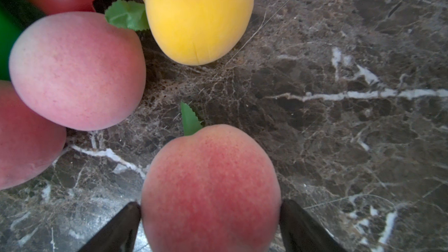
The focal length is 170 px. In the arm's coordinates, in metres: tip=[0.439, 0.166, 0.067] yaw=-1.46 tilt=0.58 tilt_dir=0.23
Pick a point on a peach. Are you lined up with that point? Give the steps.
Peach: at (211, 197)
Spot straight below the gripper: (212, 209)
Gap right in the picture ≈ 0.000 m
Gap up in the picture ≈ 0.012 m
Picture right, in the arm's axes = (cos(yaw), sin(yaw)) = (cos(-1.46), sin(-1.46)) = (0.111, -0.994)
Picture up, in the arm's axes = (-sin(yaw), cos(yaw)) = (0.994, 0.111)
Move = gap right * picture right + gap up * picture up = 0.000 * (0.111, -0.994) + 0.012 * (0.994, 0.111) = (0.012, 0.001) m
New position = tip + move = (0.439, 0.166) + (0.012, 0.001) = (0.451, 0.167) m
Distance to move = sqrt(0.012^2 + 0.001^2) = 0.012 m
Lined up (within 0.02 m)? 0.012 < 0.02, so yes
